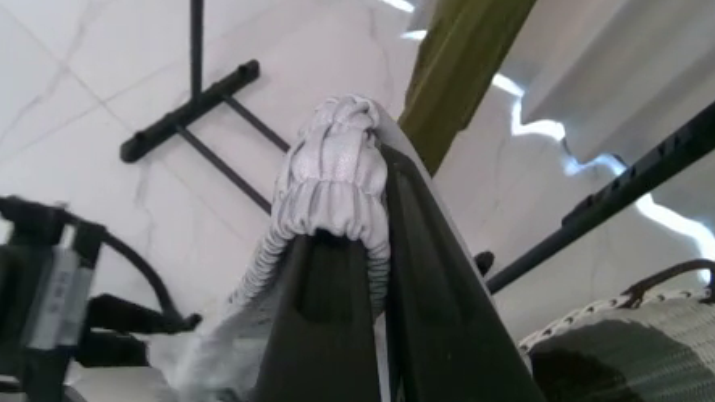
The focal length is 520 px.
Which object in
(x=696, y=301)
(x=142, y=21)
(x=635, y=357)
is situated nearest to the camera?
(x=696, y=301)

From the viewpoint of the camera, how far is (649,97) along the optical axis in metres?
1.21

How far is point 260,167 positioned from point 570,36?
80.6 cm

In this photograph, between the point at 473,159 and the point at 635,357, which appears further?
the point at 473,159

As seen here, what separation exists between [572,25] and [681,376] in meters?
0.80

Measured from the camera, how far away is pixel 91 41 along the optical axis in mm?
1188

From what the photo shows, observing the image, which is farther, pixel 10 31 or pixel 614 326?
pixel 10 31

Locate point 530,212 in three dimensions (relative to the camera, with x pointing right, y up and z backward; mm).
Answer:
(420, -26, -1316)

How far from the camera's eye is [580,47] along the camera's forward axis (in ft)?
4.05

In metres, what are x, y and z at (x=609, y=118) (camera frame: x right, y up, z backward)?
(0.613, 0.203, -1.312)

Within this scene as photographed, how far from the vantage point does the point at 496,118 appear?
143.3cm

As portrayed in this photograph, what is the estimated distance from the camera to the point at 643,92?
1220mm

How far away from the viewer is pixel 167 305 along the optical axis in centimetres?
95.8

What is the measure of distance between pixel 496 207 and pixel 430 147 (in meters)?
0.65

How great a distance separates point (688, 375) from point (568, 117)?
2.367 ft

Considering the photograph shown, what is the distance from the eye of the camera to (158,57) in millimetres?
1221

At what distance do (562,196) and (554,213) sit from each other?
64mm

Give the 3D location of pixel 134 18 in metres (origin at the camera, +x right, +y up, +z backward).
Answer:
(-0.562, 0.460, -1.257)

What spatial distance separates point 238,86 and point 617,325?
0.92m

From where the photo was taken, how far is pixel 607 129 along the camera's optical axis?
131.9cm

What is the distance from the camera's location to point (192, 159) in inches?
44.10

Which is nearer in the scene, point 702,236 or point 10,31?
point 10,31

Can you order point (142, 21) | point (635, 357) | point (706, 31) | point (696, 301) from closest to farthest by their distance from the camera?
point (696, 301) → point (635, 357) → point (706, 31) → point (142, 21)
